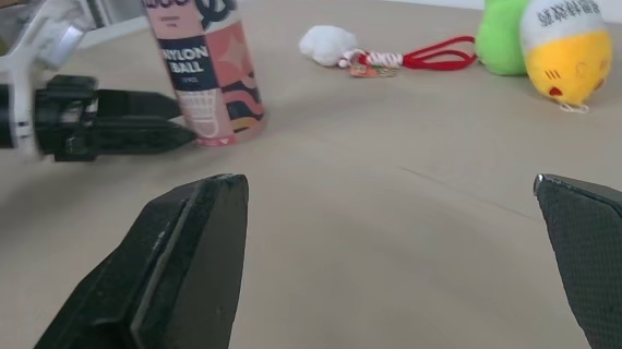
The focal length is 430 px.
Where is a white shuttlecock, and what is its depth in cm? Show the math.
Location: (323, 44)
Endpoints: (318, 63), (338, 28)
Size in pixels = √((338 - 318)² + (63 - 28)²) = 40 px
Real size ≈ 4.5 cm
Distance = focal length · real size / size in pixels = 430 · 4.5 / 40 = 48.4 cm
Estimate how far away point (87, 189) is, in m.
0.31
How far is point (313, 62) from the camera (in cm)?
49.0
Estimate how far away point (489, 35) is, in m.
0.40
